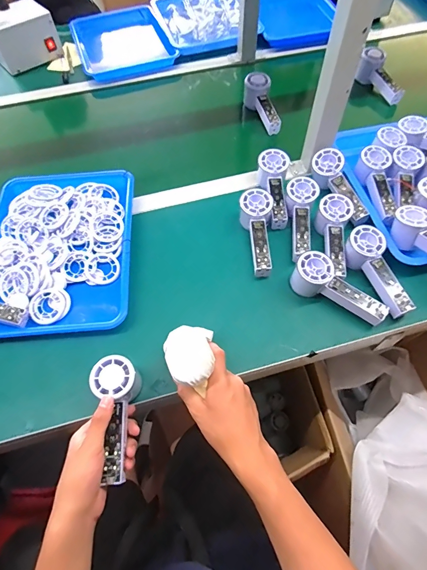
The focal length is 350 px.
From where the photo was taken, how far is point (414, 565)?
635mm

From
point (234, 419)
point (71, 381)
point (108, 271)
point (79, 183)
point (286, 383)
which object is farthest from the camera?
point (286, 383)

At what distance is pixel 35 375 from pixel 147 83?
2.705 feet

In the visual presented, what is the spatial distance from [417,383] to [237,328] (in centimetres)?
61.5

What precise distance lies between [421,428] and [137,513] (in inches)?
25.02

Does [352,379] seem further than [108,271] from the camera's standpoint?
Yes

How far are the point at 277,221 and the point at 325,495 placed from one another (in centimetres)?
77.8

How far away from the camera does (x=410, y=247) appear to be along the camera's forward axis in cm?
58.0

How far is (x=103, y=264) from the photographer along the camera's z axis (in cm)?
60.2

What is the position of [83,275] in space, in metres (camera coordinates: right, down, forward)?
(-0.222, -0.016, 0.591)

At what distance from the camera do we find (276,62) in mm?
1006

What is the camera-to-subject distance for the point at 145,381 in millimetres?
508

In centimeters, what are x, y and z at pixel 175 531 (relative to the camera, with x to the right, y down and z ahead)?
(-5.9, 38.3, 54.0)

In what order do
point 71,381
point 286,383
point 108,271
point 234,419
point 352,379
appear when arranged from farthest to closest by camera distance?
point 286,383 > point 352,379 > point 108,271 > point 71,381 > point 234,419

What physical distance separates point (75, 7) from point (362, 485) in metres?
1.743

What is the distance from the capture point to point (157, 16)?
1071mm

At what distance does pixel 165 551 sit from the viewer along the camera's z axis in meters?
0.526

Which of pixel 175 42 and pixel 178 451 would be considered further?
pixel 175 42

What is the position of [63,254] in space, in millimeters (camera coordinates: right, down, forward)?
(-259, -53, 601)

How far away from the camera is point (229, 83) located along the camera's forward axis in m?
1.103

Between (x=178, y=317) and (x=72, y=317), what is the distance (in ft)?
0.556

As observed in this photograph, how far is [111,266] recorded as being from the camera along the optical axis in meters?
0.603

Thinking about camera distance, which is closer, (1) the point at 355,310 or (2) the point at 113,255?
(1) the point at 355,310
